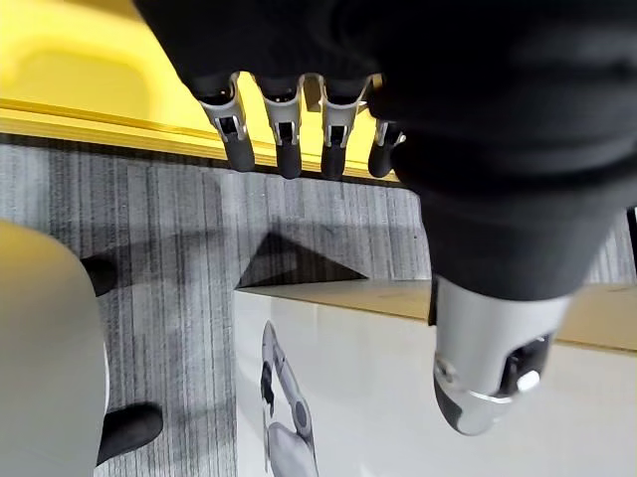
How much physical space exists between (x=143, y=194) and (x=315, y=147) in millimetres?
308

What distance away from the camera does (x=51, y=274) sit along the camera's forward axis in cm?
10.9

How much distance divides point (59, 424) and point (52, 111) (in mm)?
337

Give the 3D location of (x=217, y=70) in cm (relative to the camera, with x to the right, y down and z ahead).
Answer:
(-2.7, -4.4, 7.4)

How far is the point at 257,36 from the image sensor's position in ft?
0.198

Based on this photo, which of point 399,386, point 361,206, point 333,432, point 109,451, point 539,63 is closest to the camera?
point 539,63

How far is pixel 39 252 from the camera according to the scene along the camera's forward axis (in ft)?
0.366

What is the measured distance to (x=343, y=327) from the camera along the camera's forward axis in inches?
10.81

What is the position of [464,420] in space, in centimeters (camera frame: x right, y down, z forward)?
(3.4, 4.3, 7.5)

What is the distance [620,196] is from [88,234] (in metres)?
0.608

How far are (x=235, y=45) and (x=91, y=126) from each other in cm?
37.6

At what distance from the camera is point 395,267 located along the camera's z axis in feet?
2.579

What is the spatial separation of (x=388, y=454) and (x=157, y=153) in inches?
22.40

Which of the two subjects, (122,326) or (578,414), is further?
(122,326)

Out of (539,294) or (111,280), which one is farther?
(111,280)

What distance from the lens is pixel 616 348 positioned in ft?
0.419

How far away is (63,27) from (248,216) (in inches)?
14.15

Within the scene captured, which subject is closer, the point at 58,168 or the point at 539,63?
the point at 539,63

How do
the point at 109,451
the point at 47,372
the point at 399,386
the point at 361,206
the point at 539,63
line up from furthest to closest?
the point at 361,206 > the point at 109,451 > the point at 399,386 > the point at 47,372 > the point at 539,63

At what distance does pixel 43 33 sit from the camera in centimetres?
31.3

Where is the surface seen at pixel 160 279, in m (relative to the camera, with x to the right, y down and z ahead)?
(-0.291, 0.056, 0.523)

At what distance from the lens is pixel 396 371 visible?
226 mm

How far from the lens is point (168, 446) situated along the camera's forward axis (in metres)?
0.515
